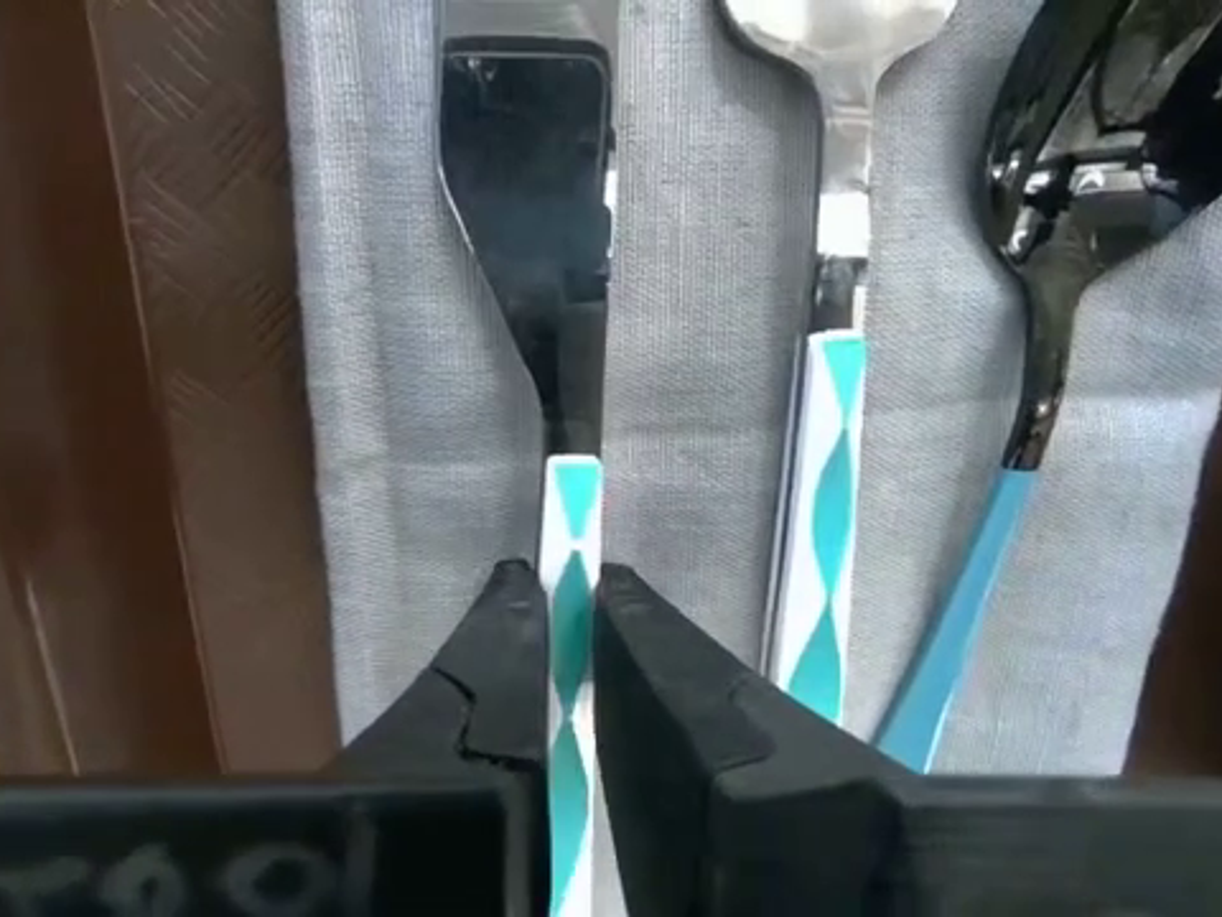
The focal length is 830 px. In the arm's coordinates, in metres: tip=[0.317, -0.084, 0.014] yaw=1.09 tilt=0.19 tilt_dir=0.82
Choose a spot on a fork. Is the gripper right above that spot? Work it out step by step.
Fork: pixel (838, 154)
Spot straight below the gripper: (565, 587)
Error right in the picture ≈ 0.029 m
Error up in the picture ≈ 0.056 m
Picture right, in the arm's axes = (cos(yaw), sin(yaw)) = (cos(1.09), sin(1.09)) = (0.462, 0.887)
Picture up, in the arm's axes = (-sin(yaw), cos(yaw)) = (-0.887, 0.462)
Move = error right * picture right + error up * picture up = 0.029 * (0.462, 0.887) + 0.056 * (-0.887, 0.462) = (-0.036, 0.052) m
Target = tip + move = (0.317, -0.084) + (-0.036, 0.052) = (0.281, -0.032) m
Length of the move = sqrt((-0.036)^2 + 0.052^2) = 0.063 m
Lined up (within 0.02 m)? 0.063 >= 0.02, so no
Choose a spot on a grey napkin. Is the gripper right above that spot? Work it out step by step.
Grey napkin: pixel (701, 332)
Spot straight below the gripper: (565, 587)
Error right in the picture ≈ 0.016 m
Error up in the picture ≈ 0.037 m
Picture right, in the arm's axes = (cos(yaw), sin(yaw)) = (cos(1.09), sin(1.09)) = (0.462, 0.887)
Picture up, in the arm's axes = (-sin(yaw), cos(yaw)) = (-0.887, 0.462)
Move = error right * picture right + error up * picture up = 0.016 * (0.462, 0.887) + 0.037 * (-0.887, 0.462) = (-0.025, 0.031) m
Target = tip + move = (0.317, -0.084) + (-0.025, 0.031) = (0.292, -0.053) m
Length of the move = sqrt((-0.025)^2 + 0.031^2) = 0.040 m
Lined up (within 0.02 m)? 0.040 >= 0.02, so no
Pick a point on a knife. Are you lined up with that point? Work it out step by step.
Knife: pixel (528, 177)
Spot straight below the gripper: (565, 587)
Error right in the picture ≈ -0.006 m
Error up in the picture ≈ 0.054 m
Picture right, in the arm's axes = (cos(yaw), sin(yaw)) = (cos(1.09), sin(1.09)) = (0.462, 0.887)
Picture up, in the arm's axes = (-sin(yaw), cos(yaw)) = (-0.887, 0.462)
Move = error right * picture right + error up * picture up = -0.006 * (0.462, 0.887) + 0.054 * (-0.887, 0.462) = (-0.051, 0.020) m
Target = tip + move = (0.317, -0.084) + (-0.051, 0.020) = (0.266, -0.064) m
Length of the move = sqrt((-0.051)^2 + 0.020^2) = 0.055 m
Lined up (within 0.02 m)? 0.055 >= 0.02, so no
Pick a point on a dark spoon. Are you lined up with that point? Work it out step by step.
Dark spoon: pixel (1070, 207)
Spot straight below the gripper: (565, 587)
Error right in the picture ≈ 0.058 m
Error up in the picture ≈ 0.051 m
Picture right, in the arm's axes = (cos(yaw), sin(yaw)) = (cos(1.09), sin(1.09)) = (0.462, 0.887)
Picture up, in the arm's axes = (-sin(yaw), cos(yaw)) = (-0.887, 0.462)
Move = error right * picture right + error up * picture up = 0.058 * (0.462, 0.887) + 0.051 * (-0.887, 0.462) = (-0.018, 0.075) m
Target = tip + move = (0.317, -0.084) + (-0.018, 0.075) = (0.299, -0.009) m
Length of the move = sqrt((-0.018)^2 + 0.075^2) = 0.077 m
Lined up (within 0.02 m)? 0.077 >= 0.02, so no
